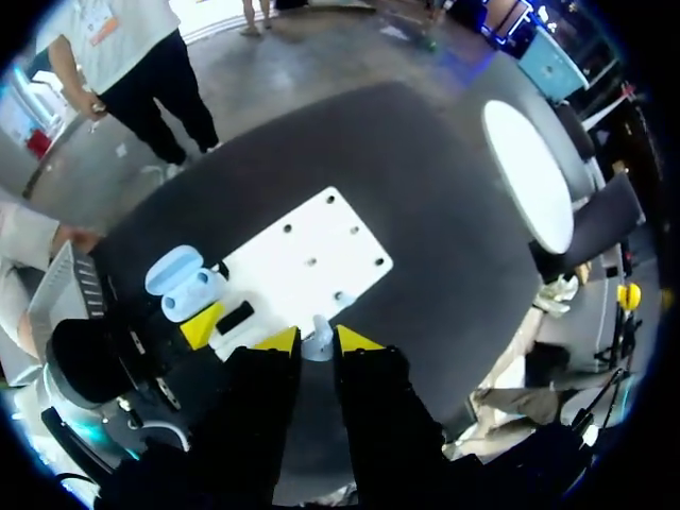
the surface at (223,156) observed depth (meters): 0.339
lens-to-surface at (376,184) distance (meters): 0.365
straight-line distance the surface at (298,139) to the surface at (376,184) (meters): 0.159
